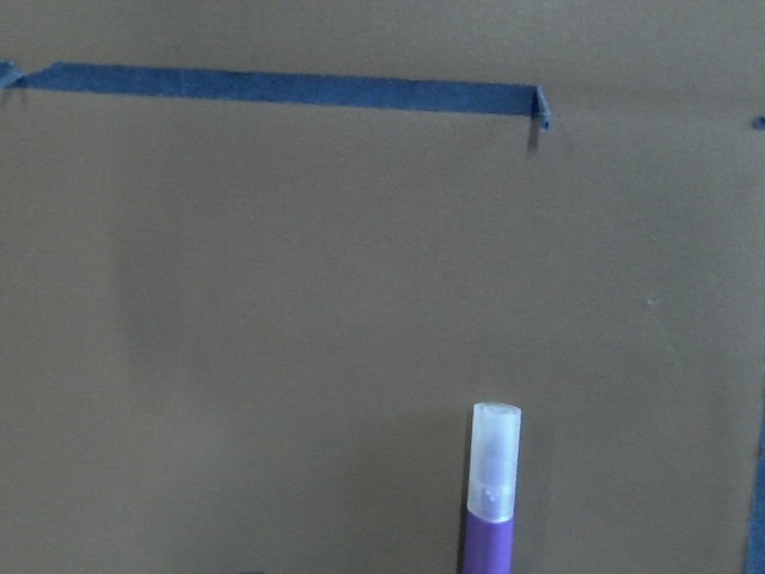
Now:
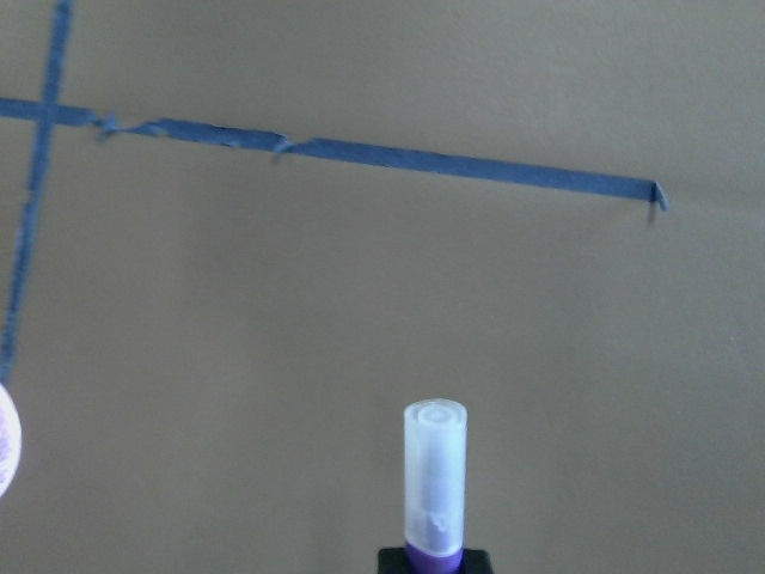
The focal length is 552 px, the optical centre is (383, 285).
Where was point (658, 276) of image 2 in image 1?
[544, 223]
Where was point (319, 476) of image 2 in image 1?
[116, 519]
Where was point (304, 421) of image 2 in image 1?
[88, 452]
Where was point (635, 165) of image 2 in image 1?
[506, 63]
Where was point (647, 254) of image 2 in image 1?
[528, 192]
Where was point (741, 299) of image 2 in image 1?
[661, 246]
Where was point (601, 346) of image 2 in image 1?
[470, 325]
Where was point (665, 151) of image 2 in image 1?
[549, 38]
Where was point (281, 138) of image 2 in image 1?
[6, 65]
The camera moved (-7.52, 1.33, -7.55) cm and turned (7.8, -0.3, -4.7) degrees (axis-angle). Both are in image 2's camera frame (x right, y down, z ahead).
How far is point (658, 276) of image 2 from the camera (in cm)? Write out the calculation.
Same point in image 1: (544, 223)
Lens distortion: small
Without the rotation = (544, 223) rotated by (-7.8, 0.3, 4.7) degrees = (548, 312)
Parallax in x = 548 - 658 = -110 px
Pixels from centre = 548 - 383 = 165 px
Depth = (focal length * move right - pixels from centre * move ahead) / parallax = (552 * (-7.52) - 165 * (-7.55)) / (-110) = (-4151.04 - (-1245.75)) / (-110) = -2905.29 / (-110) = 26.4 cm
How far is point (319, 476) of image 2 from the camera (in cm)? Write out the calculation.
Same point in image 1: (116, 519)
Lens distortion: small
Without the rotation = (116, 519) rotated by (-7.8, 0.3, 4.7) degrees = (79, 588)
Parallax in x = 79 - 319 = -240 px
Pixels from centre = 79 - 383 = -304 px
Depth = (focal length * move right - pixels from centre * move ahead) / parallax = (552 * (-7.52) - (-304) * (-7.55)) / (-240) = (-4151.04 - 2295.2) / (-240) = -6446.24 / (-240) = 26.9 cm
